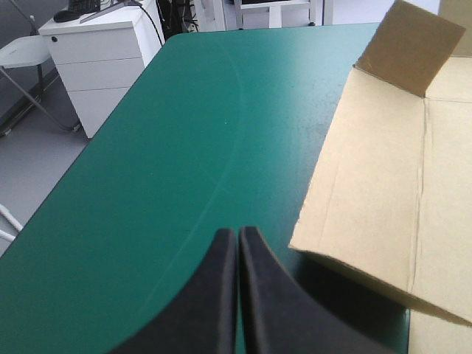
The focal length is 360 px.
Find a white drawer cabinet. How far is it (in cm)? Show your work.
Pixel: (104, 60)
Edge pixels: (63, 82), (162, 37)
Apparent span = sqrt((162 - 63)^2 + (82 - 37)^2) = 109 px
True span: about 54.1 cm
Distance = focal length * true span / apparent span = 360 * 54.1 / 109 = 178.7 cm
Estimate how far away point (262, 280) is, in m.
0.083
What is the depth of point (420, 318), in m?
0.264
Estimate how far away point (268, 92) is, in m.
0.533
